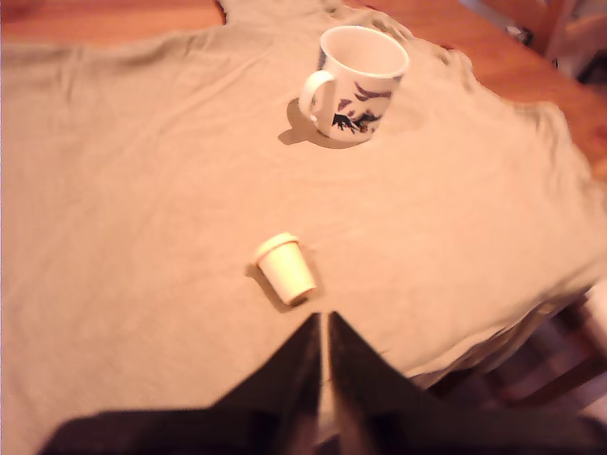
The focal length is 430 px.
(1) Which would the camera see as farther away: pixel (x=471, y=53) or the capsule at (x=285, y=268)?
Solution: Pixel (x=471, y=53) is farther.
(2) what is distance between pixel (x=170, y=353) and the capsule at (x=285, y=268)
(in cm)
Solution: Roughly 8.8cm in a straight line.
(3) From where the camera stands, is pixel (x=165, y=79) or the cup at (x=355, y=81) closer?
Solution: That would be the cup at (x=355, y=81).
